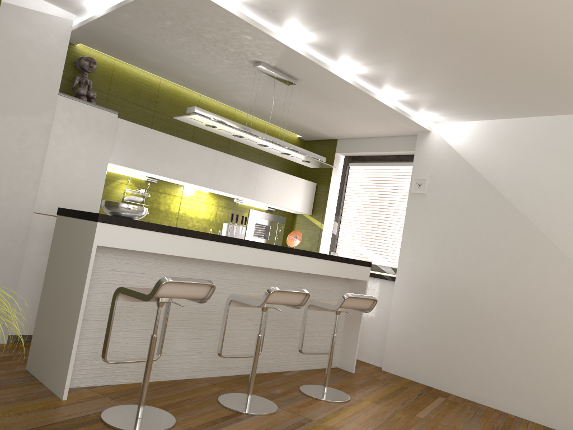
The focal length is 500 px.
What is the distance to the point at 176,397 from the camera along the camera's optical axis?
11.0 feet

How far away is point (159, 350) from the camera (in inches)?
124

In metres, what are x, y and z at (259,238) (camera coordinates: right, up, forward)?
(-0.34, -0.31, 6.43)

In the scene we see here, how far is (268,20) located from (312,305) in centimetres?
228

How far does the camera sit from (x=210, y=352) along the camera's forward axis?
156 inches

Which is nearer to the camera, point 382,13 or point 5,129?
point 382,13

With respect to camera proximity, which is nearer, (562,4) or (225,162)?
(562,4)

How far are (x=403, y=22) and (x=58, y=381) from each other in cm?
321

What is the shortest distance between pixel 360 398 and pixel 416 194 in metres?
2.37

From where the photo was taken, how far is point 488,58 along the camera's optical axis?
12.1 feet

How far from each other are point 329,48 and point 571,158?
2.40 m

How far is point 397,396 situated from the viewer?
4396 millimetres

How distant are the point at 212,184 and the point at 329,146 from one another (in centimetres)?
191

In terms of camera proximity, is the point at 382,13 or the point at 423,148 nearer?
the point at 382,13

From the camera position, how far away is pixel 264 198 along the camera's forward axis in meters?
6.01

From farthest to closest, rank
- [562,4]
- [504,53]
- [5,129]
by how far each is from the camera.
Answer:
[5,129] → [504,53] → [562,4]

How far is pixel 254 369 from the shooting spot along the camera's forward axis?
3469 millimetres

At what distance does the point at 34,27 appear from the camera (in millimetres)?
3950

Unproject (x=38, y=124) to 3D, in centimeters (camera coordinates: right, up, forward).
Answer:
(-201, 73, 402)

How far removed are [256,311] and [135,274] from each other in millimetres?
1230

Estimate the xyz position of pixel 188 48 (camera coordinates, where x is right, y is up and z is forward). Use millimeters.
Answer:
(-841, 1426, 4251)

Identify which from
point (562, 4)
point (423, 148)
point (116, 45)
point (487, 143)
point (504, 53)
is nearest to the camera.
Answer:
point (562, 4)

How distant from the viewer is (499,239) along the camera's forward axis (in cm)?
476
